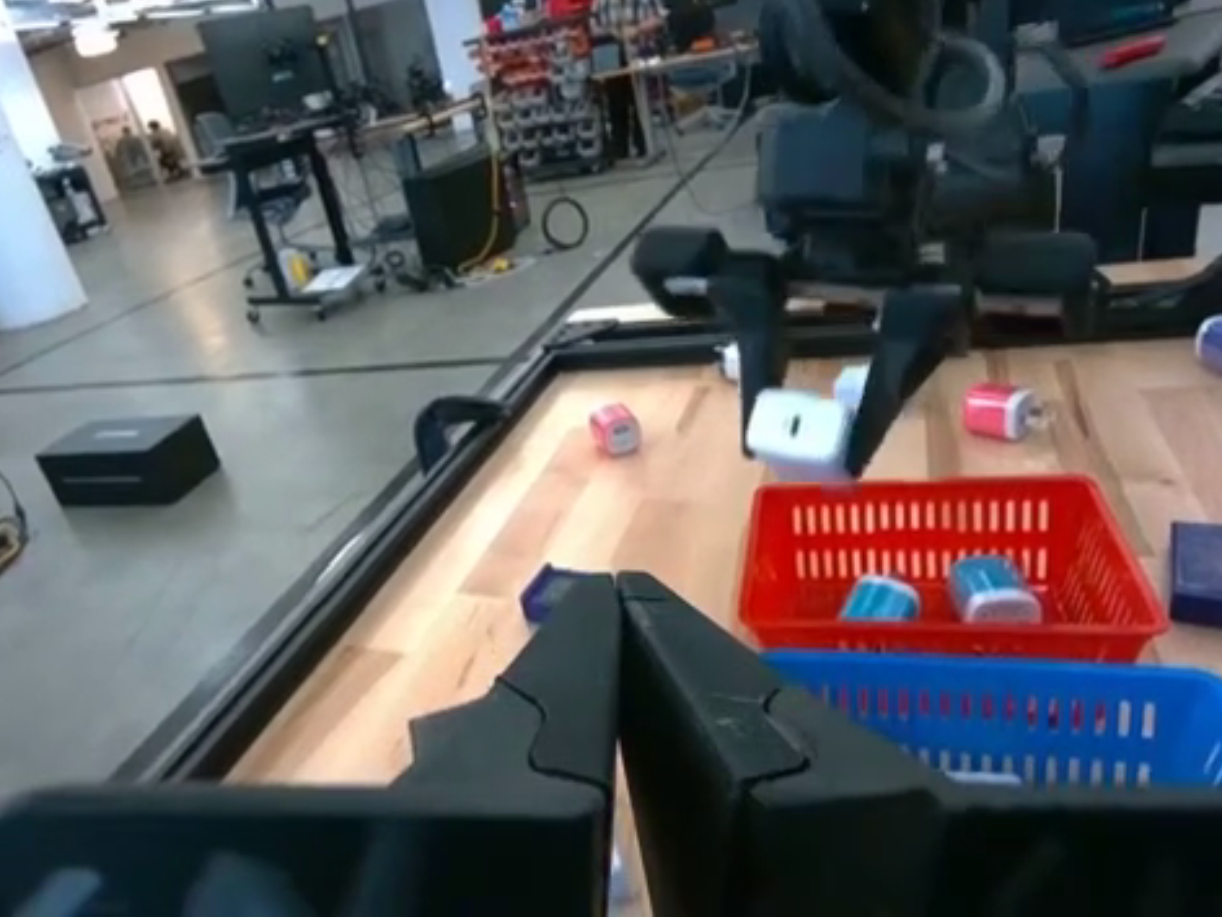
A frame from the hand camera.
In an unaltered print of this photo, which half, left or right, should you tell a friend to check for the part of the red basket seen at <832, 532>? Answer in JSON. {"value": "right"}
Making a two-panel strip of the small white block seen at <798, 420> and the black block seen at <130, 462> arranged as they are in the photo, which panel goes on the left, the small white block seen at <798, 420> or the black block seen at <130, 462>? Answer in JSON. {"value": "the black block"}
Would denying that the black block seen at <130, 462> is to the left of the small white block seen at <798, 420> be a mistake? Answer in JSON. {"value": "yes"}
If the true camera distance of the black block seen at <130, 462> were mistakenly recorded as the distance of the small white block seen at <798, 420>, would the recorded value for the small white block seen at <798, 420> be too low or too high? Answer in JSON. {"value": "too high"}
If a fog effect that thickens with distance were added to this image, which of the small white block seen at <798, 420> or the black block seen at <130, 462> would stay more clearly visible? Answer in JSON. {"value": "the small white block"}
